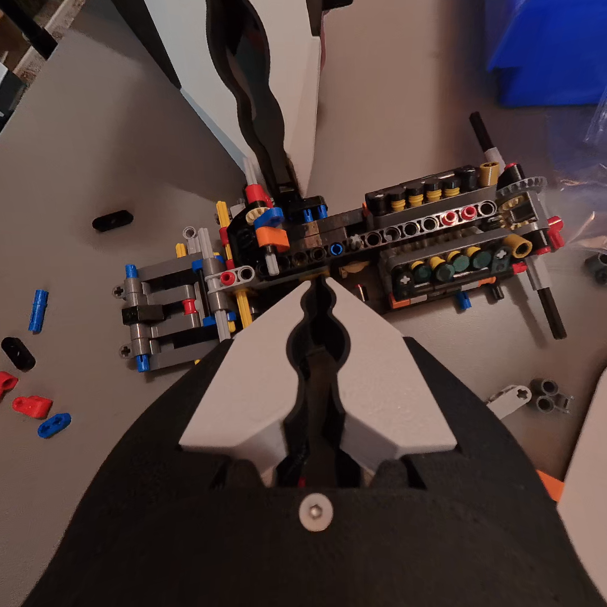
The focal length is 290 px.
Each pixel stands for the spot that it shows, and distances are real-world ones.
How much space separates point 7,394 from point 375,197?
0.731ft

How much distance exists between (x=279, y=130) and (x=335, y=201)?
0.061 metres

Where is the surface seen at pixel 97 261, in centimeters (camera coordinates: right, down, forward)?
(-12.2, -2.5, 18.2)

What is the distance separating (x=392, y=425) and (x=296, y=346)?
4.2cm

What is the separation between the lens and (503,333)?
0.445 ft

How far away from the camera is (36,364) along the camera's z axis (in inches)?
6.77

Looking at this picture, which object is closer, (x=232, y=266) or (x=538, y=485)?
(x=538, y=485)

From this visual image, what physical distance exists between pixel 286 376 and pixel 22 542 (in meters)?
0.181

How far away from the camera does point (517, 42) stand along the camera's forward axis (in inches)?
4.90

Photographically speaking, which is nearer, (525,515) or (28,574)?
(525,515)

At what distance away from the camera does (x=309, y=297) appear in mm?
119

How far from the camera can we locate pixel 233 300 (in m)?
0.136

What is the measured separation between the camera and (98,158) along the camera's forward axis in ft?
0.657

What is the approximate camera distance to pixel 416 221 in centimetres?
12.3

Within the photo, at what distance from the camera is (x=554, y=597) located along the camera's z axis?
3.8 centimetres

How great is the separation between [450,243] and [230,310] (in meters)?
0.100

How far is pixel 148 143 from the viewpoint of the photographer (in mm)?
197

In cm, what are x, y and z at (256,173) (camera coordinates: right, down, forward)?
(-2.2, -6.4, 14.7)

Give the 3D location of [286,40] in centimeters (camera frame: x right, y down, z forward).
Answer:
(-0.6, -10.7, 12.1)

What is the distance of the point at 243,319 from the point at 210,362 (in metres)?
0.045

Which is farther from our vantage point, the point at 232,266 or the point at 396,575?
the point at 232,266
